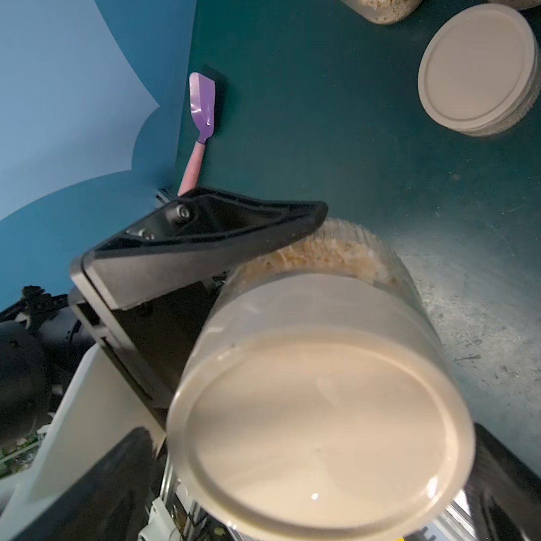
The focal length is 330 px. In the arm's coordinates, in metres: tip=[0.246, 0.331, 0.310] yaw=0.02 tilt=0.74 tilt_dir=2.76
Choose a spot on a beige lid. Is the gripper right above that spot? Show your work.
Beige lid: pixel (321, 437)
Where the gripper would land: (299, 447)
Error right in the image ≈ 0.009 m
Error up in the image ≈ 0.009 m
Image right, in the arm's axes = (cos(yaw), sin(yaw)) = (cos(0.02), sin(0.02)) = (1.000, 0.020)
Image up, in the arm's axes = (-sin(yaw), cos(yaw)) = (-0.020, 1.000)
Move = error right × image right + error up × image up = 0.009 × (1.000, 0.020) + 0.009 × (-0.020, 1.000) = (0.009, 0.009) m
Target = tip + move = (0.246, 0.331) + (0.009, 0.009) = (0.255, 0.340) m
Distance to move = √(0.009² + 0.009²) = 0.013 m
Lined up (within 0.02 m)? 0.013 < 0.02, so yes
